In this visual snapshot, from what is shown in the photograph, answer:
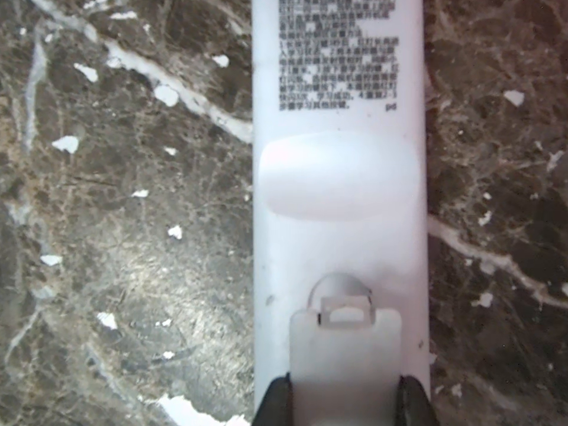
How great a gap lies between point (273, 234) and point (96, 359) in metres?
0.07

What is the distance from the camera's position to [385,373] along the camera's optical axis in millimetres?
92

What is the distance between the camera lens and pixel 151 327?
0.453 ft

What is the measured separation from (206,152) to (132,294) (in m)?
0.05

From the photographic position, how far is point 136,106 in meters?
0.14

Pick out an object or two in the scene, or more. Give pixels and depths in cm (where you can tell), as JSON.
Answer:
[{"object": "narrower white battery cover", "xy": [345, 344]}, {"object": "remote control", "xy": [339, 50], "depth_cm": 10.4}]

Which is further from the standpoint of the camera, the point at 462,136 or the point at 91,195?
the point at 91,195

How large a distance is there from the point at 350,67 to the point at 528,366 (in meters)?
0.10

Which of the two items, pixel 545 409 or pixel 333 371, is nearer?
pixel 333 371

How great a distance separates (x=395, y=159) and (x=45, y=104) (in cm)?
11.6

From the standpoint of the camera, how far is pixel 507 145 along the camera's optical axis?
11.5 centimetres

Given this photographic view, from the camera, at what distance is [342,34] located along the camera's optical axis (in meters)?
0.10

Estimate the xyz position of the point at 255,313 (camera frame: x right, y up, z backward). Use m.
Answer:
(-0.007, -0.025, -0.113)

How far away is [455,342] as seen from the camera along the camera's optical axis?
121 mm

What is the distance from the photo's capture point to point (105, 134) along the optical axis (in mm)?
138

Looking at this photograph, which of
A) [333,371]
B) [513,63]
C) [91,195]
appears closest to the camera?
[333,371]

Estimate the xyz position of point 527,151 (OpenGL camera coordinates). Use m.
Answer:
(0.076, 0.018, -0.114)

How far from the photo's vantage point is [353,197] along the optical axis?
105 mm
